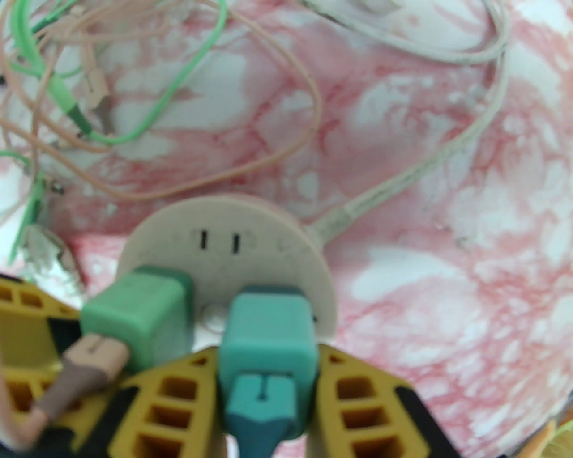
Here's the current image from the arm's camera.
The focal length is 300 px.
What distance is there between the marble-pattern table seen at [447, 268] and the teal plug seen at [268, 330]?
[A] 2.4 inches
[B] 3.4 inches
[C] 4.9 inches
C
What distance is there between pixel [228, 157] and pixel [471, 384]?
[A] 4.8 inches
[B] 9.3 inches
B
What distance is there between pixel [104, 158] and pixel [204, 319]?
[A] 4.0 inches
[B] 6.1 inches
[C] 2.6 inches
A
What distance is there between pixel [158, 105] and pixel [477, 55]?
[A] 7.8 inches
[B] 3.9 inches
A
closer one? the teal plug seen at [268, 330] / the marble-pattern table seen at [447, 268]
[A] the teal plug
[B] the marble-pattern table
A
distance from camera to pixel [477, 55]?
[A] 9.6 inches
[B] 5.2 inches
B
